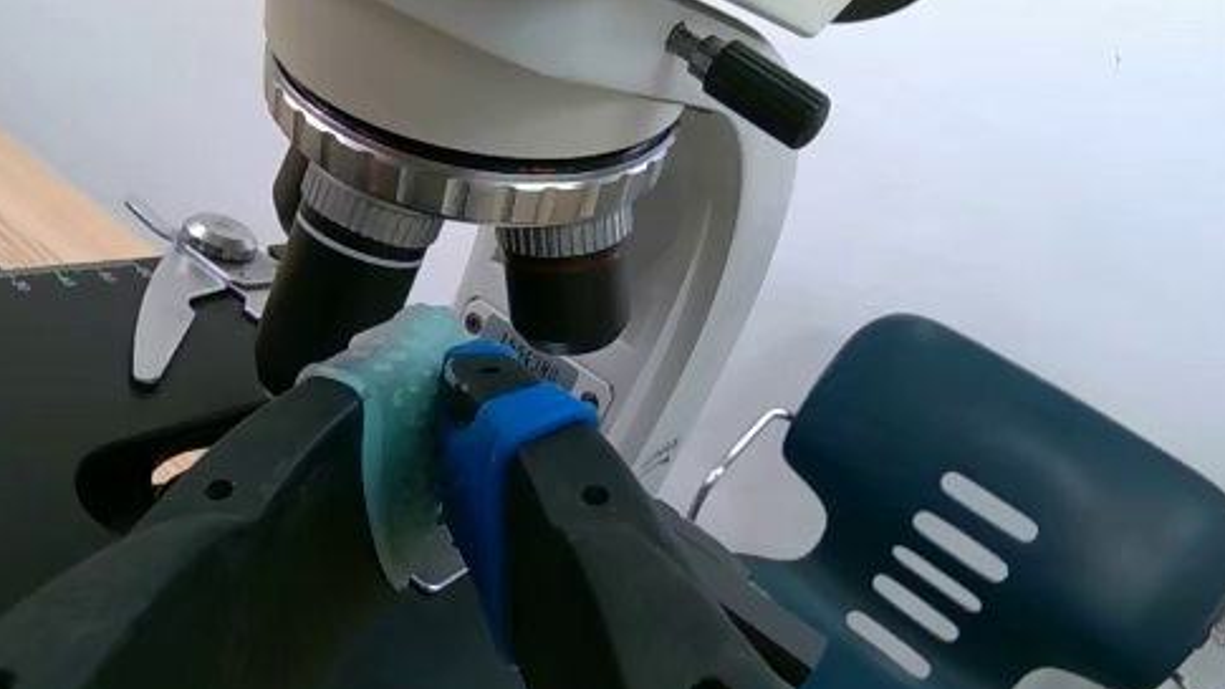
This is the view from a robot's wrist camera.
> Estimate the camera's range to the revolving nosepiece located at [468, 162].
approx. 13.9 centimetres
> How wide should I open the fingers to get around the black objective lenses located at [572, 283]?
approx. 2.0 centimetres
> closest to cam between the black objective lenses located at [572, 283] and the dark blue chair located at [996, 541]?
the black objective lenses
